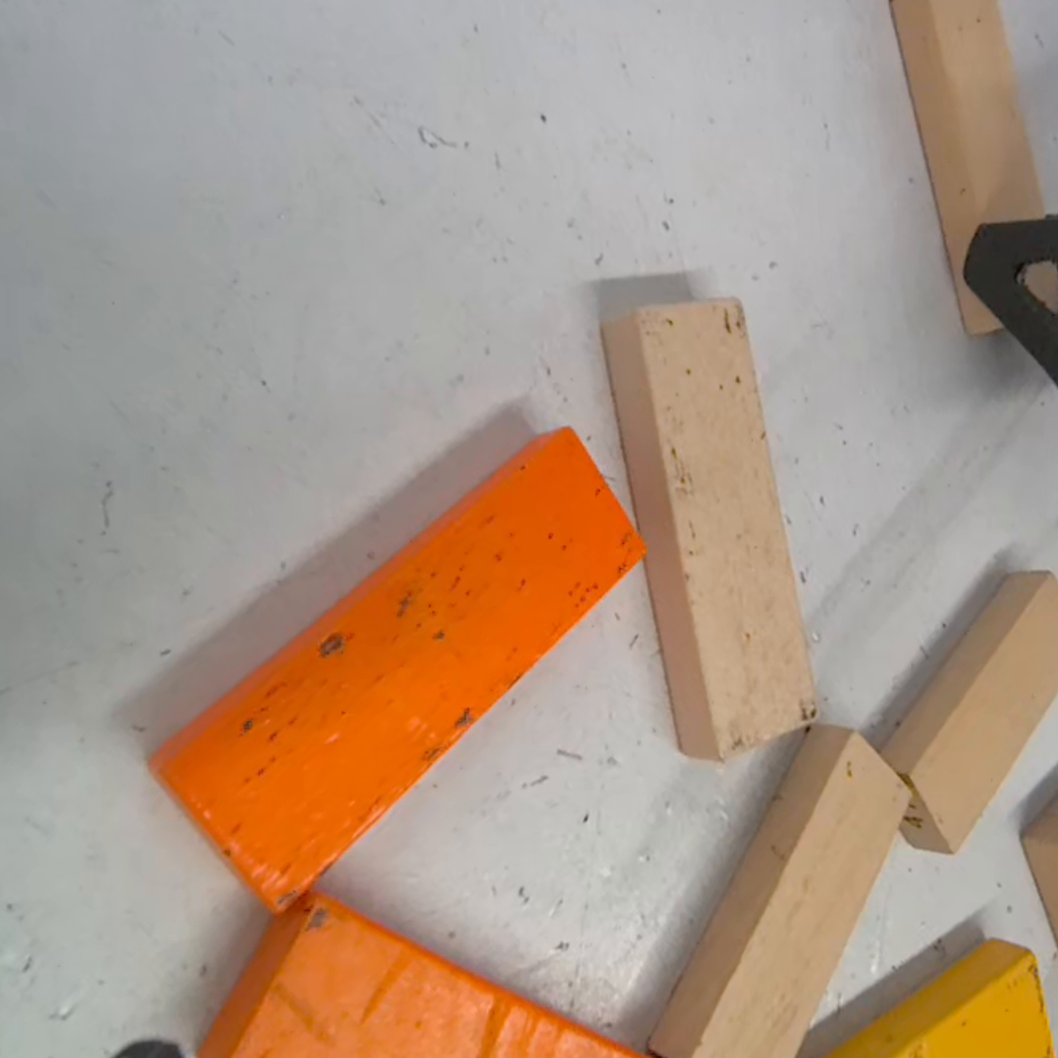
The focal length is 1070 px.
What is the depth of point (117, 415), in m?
0.172
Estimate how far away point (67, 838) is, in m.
0.163
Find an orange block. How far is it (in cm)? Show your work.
Pixel: (300, 758)
Endpoints: (209, 838), (616, 499)
Size in pixels = √((616 - 209)² + (838 - 499)²) = 530 px
Actual size ≈ 8.8 cm
Distance = focal length × actual size / size in pixels = 1070 × 8.8 / 530 = 17.8 cm
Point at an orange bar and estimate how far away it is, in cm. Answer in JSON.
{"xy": [364, 1038], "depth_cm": 17.2}
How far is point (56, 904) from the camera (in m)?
0.161
